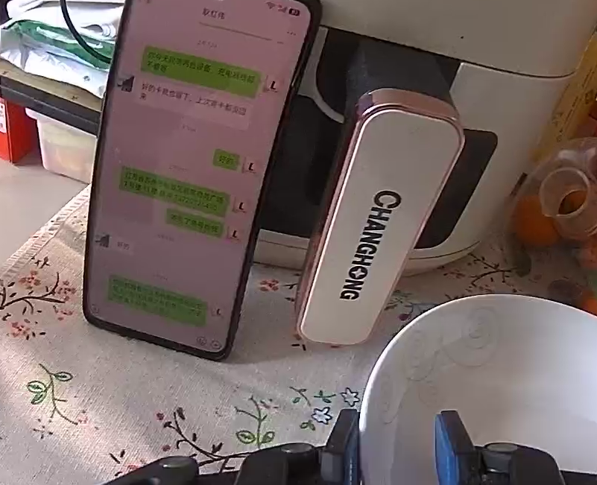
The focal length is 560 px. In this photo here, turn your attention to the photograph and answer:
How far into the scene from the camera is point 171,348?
0.813ft

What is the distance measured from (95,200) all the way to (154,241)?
0.032m

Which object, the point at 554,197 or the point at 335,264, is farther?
the point at 554,197

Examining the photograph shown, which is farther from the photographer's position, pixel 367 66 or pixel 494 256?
pixel 494 256

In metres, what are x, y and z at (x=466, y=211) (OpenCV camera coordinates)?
(0.084, -0.017, 0.272)

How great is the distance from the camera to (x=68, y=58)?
584 millimetres

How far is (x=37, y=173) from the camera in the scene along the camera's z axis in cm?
76.1

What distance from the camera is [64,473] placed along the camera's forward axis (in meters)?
0.195

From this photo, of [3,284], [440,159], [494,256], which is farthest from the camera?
[494,256]

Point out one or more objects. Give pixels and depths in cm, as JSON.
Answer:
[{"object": "phone", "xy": [188, 162], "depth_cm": 21.3}, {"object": "white plate", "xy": [554, 386], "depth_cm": 18.7}, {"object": "white air fryer", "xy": [405, 13], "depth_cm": 19.3}, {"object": "floral tablecloth", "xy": [32, 386], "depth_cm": 21.9}]

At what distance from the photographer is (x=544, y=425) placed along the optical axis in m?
0.181

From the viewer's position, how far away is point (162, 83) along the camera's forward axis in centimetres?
20.1

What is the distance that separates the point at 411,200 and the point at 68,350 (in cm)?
16.5

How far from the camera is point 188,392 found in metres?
0.233

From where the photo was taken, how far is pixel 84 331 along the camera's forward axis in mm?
245

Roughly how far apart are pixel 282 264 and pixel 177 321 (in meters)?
0.072

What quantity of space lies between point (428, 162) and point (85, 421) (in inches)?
6.71

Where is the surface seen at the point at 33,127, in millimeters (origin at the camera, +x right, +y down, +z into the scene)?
(-402, -177, 755)
